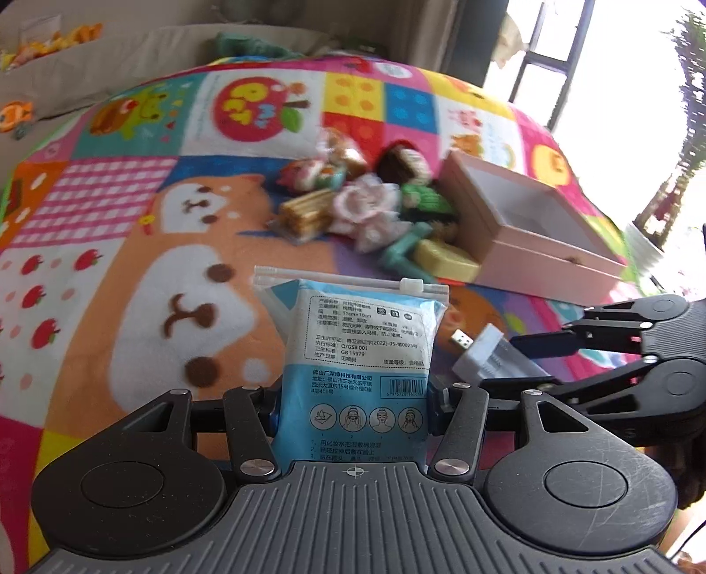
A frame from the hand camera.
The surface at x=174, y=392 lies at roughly 87mm from the camera.
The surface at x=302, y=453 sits 97mm from the camera.
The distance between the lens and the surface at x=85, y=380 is 147mm.
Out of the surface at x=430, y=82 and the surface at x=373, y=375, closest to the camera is the surface at x=373, y=375.
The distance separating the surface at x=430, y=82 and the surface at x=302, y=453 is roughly 646mm.
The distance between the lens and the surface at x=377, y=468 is 61mm.
